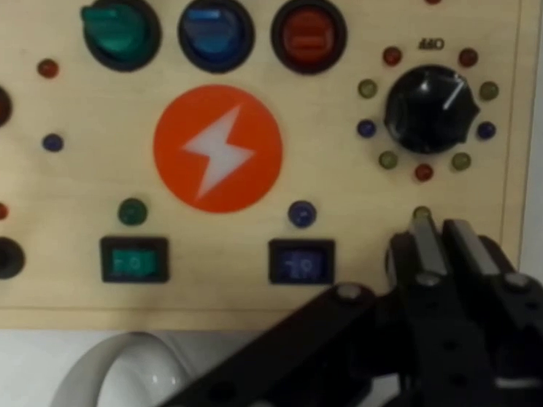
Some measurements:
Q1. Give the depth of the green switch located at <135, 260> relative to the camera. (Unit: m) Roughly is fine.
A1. About 0.17 metres

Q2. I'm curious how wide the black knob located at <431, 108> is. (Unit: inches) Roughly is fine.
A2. About 1 inch

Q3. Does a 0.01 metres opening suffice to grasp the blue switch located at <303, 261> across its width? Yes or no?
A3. No

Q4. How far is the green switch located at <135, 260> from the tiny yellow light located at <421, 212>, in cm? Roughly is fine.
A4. About 9 centimetres

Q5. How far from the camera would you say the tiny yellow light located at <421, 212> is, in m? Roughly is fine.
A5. About 0.17 metres

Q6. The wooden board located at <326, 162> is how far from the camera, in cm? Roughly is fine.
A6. About 17 centimetres

